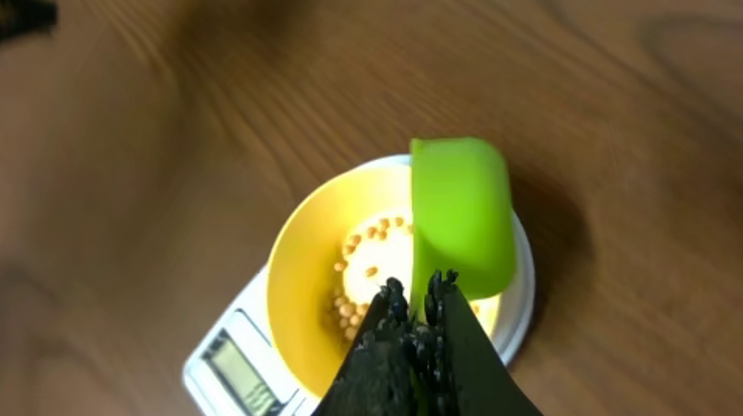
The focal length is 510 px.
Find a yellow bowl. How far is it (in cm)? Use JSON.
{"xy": [369, 191], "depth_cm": 28.0}
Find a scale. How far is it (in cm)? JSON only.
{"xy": [251, 398], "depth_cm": 30.4}
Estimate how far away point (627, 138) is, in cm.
31.9
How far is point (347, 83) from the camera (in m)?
0.400
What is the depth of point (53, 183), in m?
0.451
